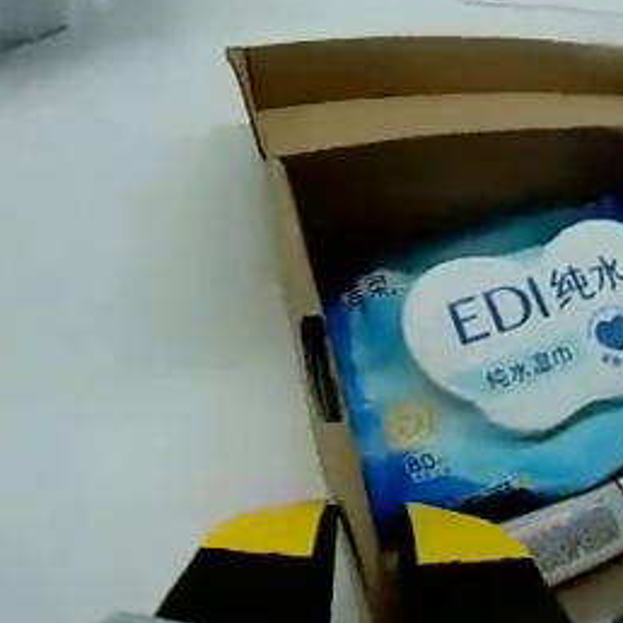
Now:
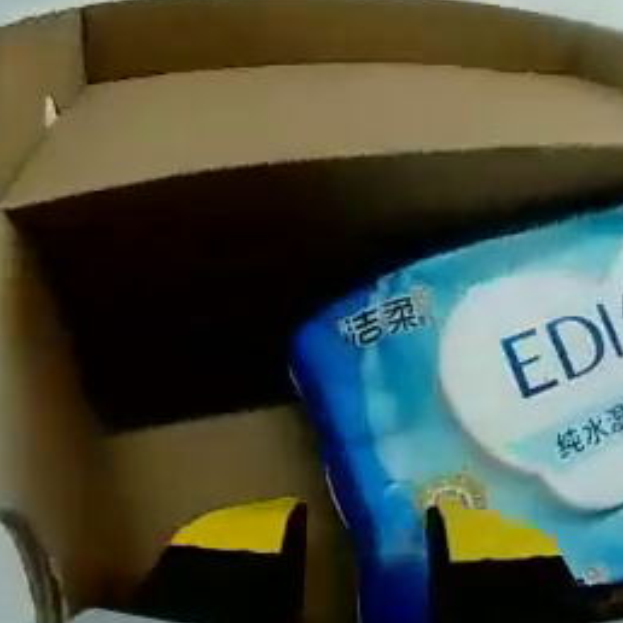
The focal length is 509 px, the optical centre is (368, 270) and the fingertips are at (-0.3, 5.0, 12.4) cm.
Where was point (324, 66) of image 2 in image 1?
[423, 96]
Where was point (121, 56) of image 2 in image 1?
[276, 89]
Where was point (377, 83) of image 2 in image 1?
[461, 106]
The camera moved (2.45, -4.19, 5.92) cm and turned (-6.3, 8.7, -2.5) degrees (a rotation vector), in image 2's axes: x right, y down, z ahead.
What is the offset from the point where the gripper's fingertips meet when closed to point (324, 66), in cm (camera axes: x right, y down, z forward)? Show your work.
In image 1: (423, 96)
Lens distortion: too large to triangulate
Depth by eye ≈ 23.2 cm
Right of the camera ≈ -2.1 cm
Down from the camera ≈ -9.9 cm
Offset = (right, down, depth) − fingertips = (-2.1, -9.9, 23.2) − (-0.3, 5.0, 12.4) = (-1.8, -14.9, 10.8) cm
Between the fingers? no
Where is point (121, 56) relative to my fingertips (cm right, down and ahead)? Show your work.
In image 1: (276, 89)
Lens distortion: too large to triangulate
Depth by eye ≈ 20.2 cm
Right of the camera ≈ -11.5 cm
Down from the camera ≈ -9.9 cm
Offset = (right, down, depth) − fingertips = (-11.5, -9.9, 20.2) − (-0.3, 5.0, 12.4) = (-11.2, -14.9, 7.8) cm
Between the fingers? no
